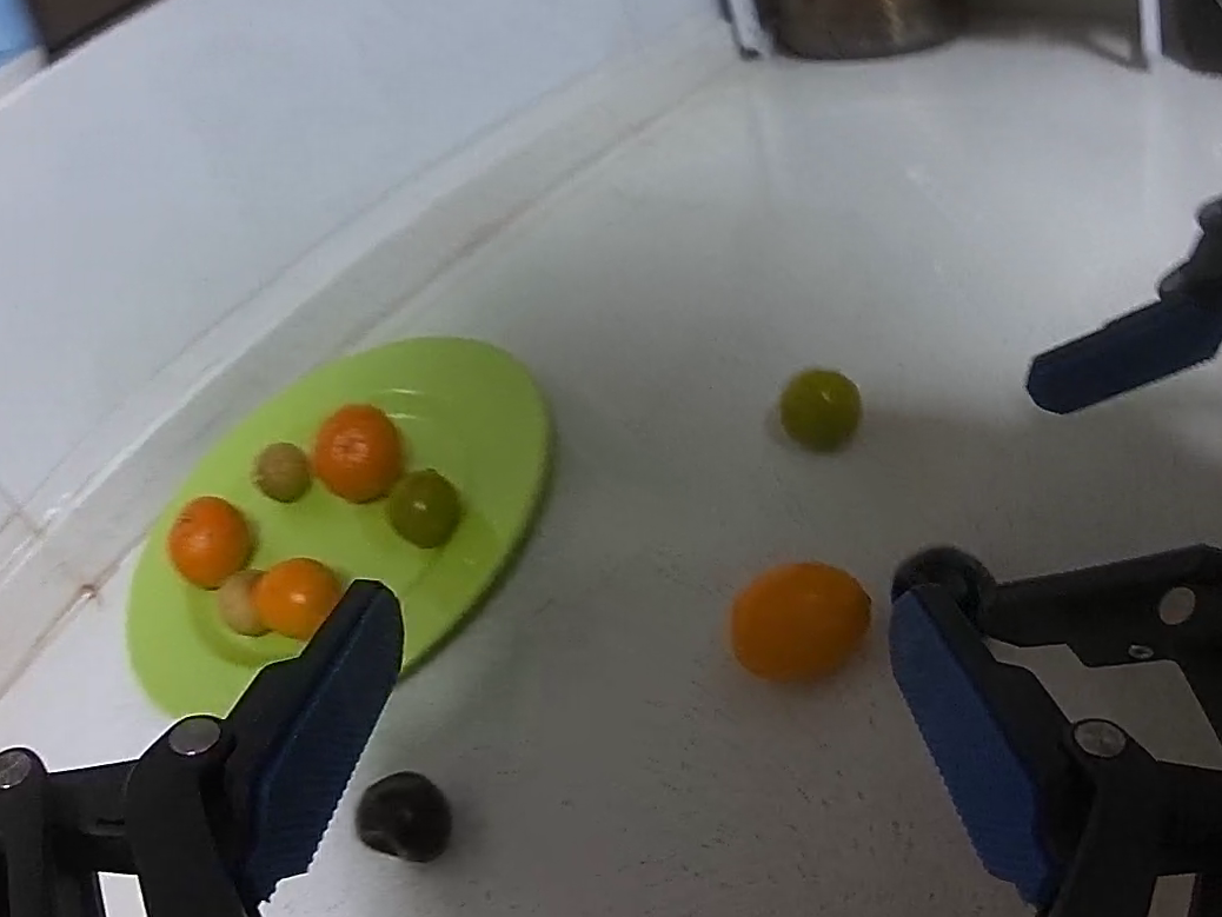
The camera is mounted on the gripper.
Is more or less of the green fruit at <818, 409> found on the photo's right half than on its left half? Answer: More
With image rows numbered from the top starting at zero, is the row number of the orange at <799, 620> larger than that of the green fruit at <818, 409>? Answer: Yes
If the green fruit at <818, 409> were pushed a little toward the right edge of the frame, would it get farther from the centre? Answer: Yes
